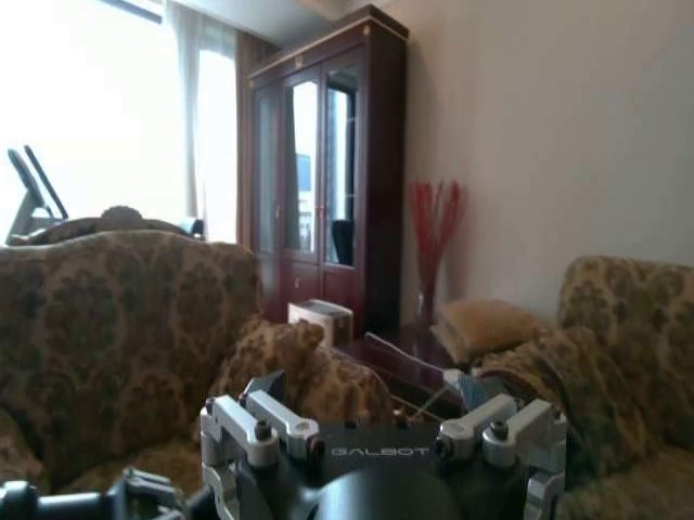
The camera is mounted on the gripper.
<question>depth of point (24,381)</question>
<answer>3.3 ft</answer>
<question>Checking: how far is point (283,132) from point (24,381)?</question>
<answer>7.8 ft</answer>
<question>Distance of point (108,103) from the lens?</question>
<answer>9.0 ft</answer>
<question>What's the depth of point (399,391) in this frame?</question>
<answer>5.5 ft</answer>
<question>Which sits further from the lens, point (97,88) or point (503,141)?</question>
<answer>point (97,88)</answer>
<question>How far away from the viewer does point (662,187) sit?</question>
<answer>5.4 ft</answer>
